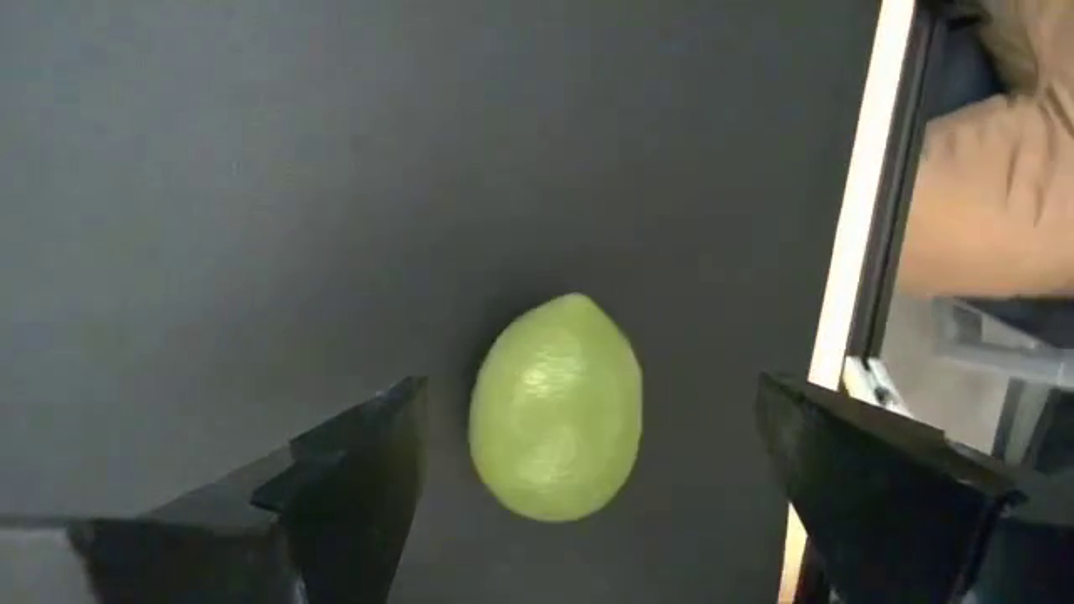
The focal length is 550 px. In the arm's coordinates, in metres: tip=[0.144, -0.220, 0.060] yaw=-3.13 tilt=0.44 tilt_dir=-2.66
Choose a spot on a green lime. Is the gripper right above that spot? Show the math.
Green lime: pixel (557, 391)
Going straight down, the gripper lands at: (534, 365)
Error right in the picture ≈ 0.005 m
Error up in the picture ≈ -0.007 m
Picture right, in the arm's axes = (cos(yaw), sin(yaw)) = (cos(-3.13), sin(-3.13)) = (-1.000, -0.012)
Picture up, in the arm's axes = (-sin(yaw), cos(yaw)) = (0.012, -1.000)
Move = error right × picture right + error up × picture up = 0.005 × (-1.000, -0.012) + (-0.007) × (0.012, -1.000) = (-0.005, 0.007) m
New position = tip + move = (0.144, -0.220) + (-0.005, 0.007) = (0.139, -0.213) m
Distance to move = √((-0.005)² + 0.007²) = 0.009 m
Lined up (within 0.02 m)? 0.009 < 0.02, so yes
